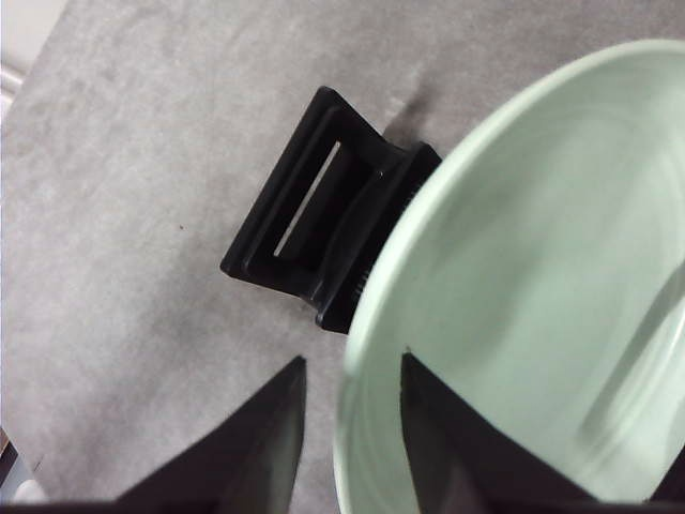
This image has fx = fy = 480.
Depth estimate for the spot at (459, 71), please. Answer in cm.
31.9 centimetres or so.
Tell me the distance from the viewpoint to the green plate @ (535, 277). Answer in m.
Approximately 0.171 metres.
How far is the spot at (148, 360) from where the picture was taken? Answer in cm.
It's roughly 38.7 centimetres from the lens.
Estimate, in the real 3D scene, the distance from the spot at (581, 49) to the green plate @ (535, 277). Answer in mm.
About 189 millimetres, straight-line.
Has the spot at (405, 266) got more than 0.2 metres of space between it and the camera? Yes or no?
No.
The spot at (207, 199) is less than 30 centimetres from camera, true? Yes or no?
No.
